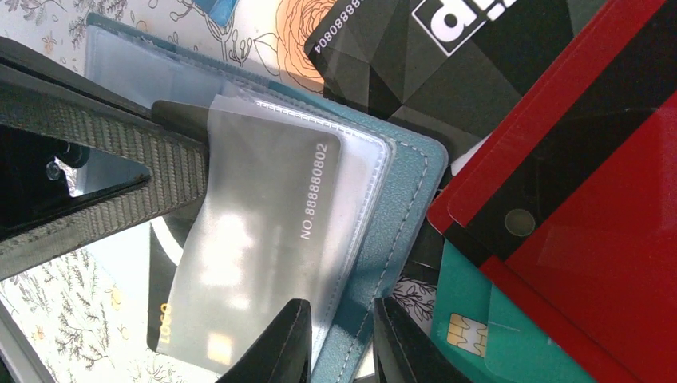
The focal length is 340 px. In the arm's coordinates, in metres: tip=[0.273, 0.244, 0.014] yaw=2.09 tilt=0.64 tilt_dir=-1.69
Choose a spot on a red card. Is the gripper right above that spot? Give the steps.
Red card: at (556, 211)
Spot straight below the gripper: (346, 316)
Gap right in the image: about 0.048 m
Gap up in the image: about 0.031 m
Image right, in the arm's axes = (cos(yaw), sin(yaw)) = (cos(2.09), sin(2.09)) = (-0.496, 0.868)
Image up, in the arm's axes = (-sin(yaw), cos(yaw)) = (-0.868, -0.496)
Move = gap right * image right + gap up * image up = 0.048 * (-0.496, 0.868) + 0.031 * (-0.868, -0.496) = (-0.051, 0.026) m
Goal = tip + move = (0.273, 0.244) + (-0.051, 0.026) = (0.222, 0.270) m
Length of the move = sqrt((-0.051)^2 + 0.026^2) = 0.057 m
Lined up (within 0.02 m)? 0.057 >= 0.02, so no
